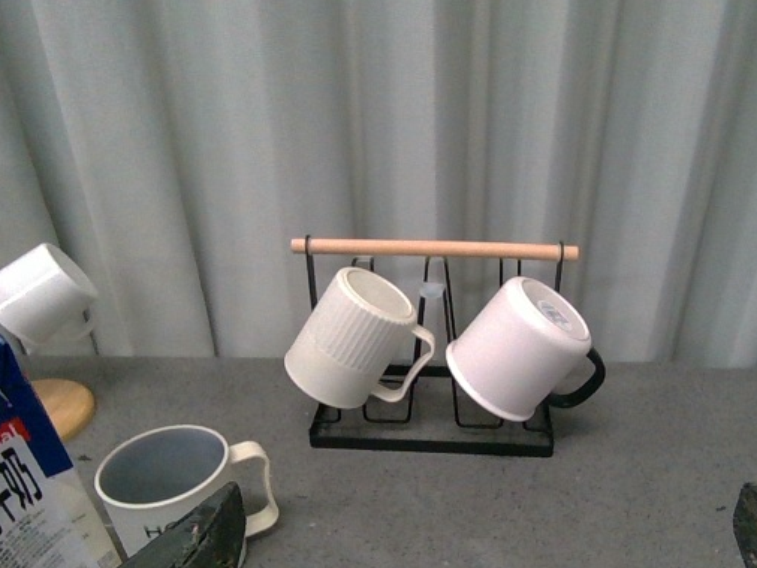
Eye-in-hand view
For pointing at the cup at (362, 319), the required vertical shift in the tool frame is down.
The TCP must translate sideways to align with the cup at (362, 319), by 6.1 centimetres to the left.
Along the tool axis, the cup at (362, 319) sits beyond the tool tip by 34.6 centimetres.
